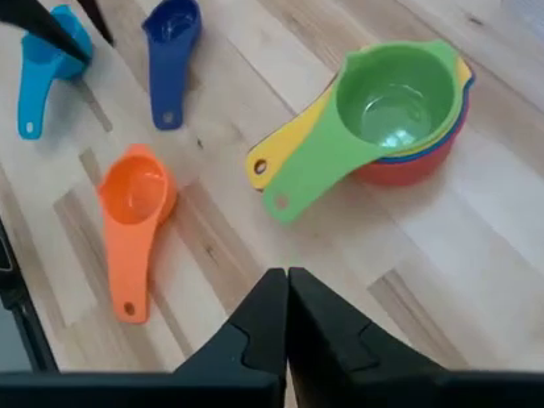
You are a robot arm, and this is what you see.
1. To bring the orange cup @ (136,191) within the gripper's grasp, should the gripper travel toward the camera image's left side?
yes
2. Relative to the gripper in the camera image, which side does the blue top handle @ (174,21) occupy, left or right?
left
